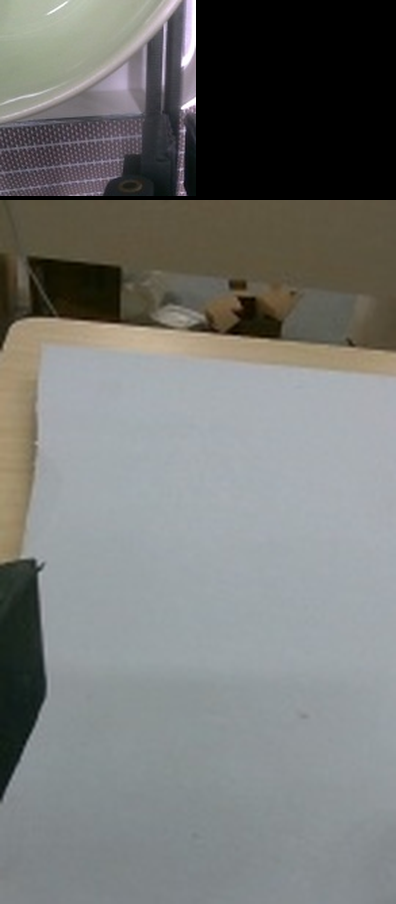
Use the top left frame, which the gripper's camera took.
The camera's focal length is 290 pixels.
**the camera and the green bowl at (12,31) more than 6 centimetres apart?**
yes

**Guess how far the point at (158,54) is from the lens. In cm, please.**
That's 9.3 centimetres.

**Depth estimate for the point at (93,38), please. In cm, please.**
Maybe 8.2 centimetres.

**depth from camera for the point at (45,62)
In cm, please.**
That's 8.4 centimetres.

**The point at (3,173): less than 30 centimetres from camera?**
yes

